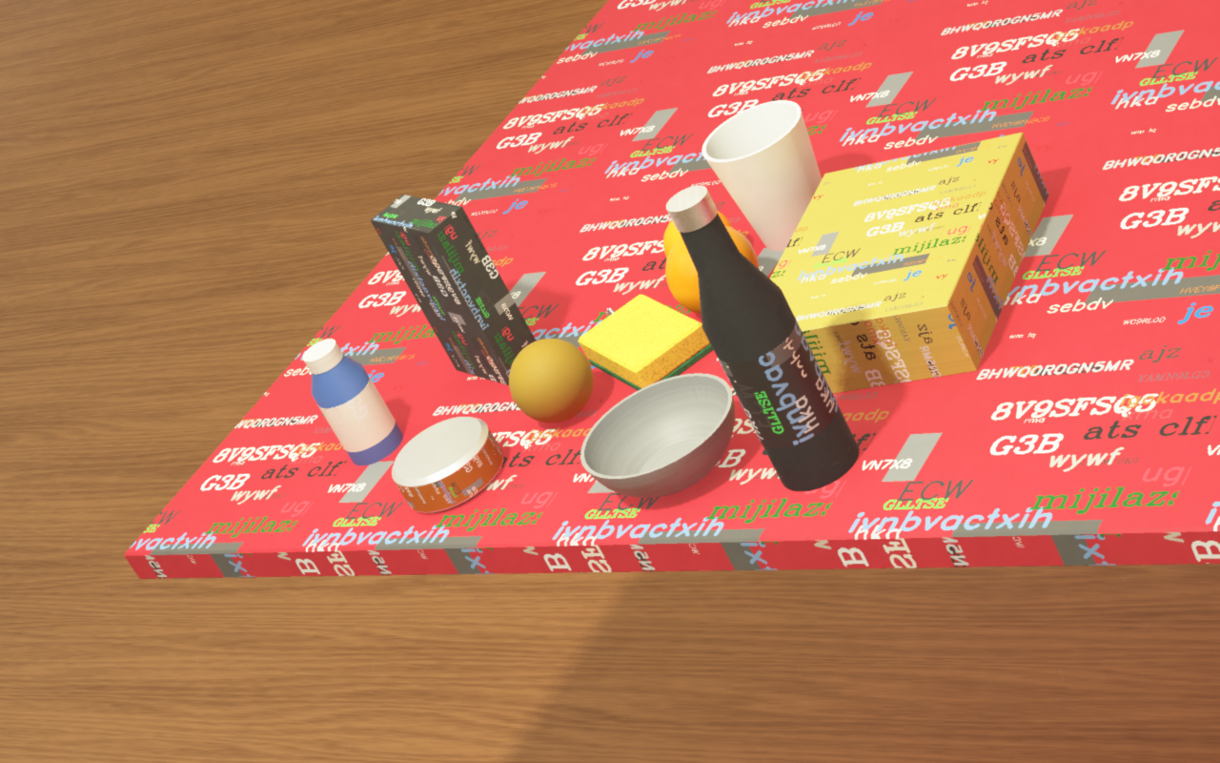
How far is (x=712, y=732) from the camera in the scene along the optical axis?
2.81 m

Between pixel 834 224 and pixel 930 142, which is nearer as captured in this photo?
pixel 834 224

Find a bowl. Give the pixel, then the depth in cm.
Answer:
[661,437], 195.0 cm

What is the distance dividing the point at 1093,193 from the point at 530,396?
46.0cm

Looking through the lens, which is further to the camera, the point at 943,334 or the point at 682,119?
the point at 682,119

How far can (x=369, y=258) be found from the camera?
167.67 inches

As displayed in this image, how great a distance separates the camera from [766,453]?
72.04 inches

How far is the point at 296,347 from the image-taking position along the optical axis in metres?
4.10

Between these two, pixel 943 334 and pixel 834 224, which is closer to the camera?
pixel 943 334

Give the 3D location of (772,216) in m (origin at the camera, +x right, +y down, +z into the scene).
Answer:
(0.132, -0.134, 2.106)

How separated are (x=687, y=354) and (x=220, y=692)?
147.3cm

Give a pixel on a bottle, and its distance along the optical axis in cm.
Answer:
[352,404], 211.7 cm

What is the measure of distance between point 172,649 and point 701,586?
828 mm

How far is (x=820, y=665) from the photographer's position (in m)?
2.82

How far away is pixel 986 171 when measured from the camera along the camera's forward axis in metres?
1.96

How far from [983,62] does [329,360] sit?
0.63 metres

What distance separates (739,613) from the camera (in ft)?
9.72

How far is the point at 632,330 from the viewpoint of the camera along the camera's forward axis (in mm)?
2074

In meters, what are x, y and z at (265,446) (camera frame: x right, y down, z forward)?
(-0.299, 0.057, 2.259)
